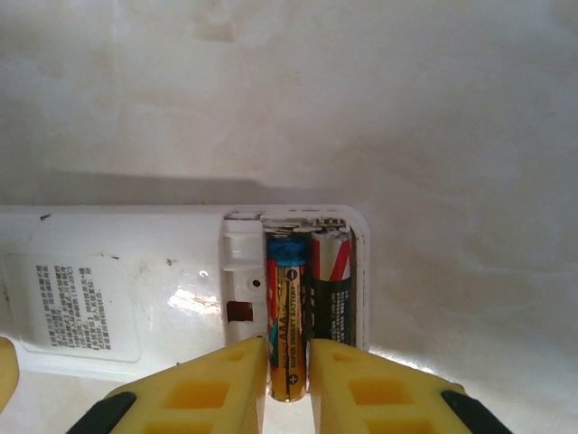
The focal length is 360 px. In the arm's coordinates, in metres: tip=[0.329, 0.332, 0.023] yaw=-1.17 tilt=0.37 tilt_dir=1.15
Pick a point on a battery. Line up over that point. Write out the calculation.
Battery: pixel (289, 312)
Spot straight below the gripper: (291, 355)
Error right in the picture ≈ 0.000 m
Error up in the picture ≈ 0.014 m
Picture right, in the arm's axes = (cos(yaw), sin(yaw)) = (cos(-1.17), sin(-1.17)) = (0.390, -0.921)
Picture up, in the arm's axes = (-sin(yaw), cos(yaw)) = (0.921, 0.390)
Move = error right × picture right + error up × picture up = 0.000 × (0.390, -0.921) + 0.014 × (0.921, 0.390) = (0.013, 0.005) m
Target = tip + move = (0.329, 0.332) + (0.013, 0.005) = (0.342, 0.337) m
Length of the move = √(0.013² + 0.005²) = 0.014 m
Already lined up (within 0.02 m)? 0.014 < 0.02, so yes
